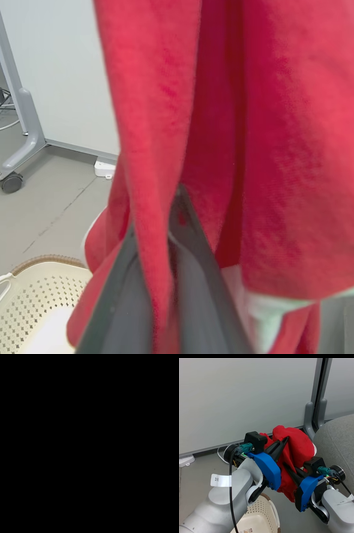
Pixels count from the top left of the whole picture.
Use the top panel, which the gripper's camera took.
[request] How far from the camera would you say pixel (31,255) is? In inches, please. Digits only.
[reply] 25.9
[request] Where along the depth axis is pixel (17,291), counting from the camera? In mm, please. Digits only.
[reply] 470
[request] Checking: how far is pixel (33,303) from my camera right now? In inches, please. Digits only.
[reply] 20.0
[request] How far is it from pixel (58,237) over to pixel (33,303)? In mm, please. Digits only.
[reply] 212
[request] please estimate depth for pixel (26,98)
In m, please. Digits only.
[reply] 0.801
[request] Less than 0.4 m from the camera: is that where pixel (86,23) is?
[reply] no
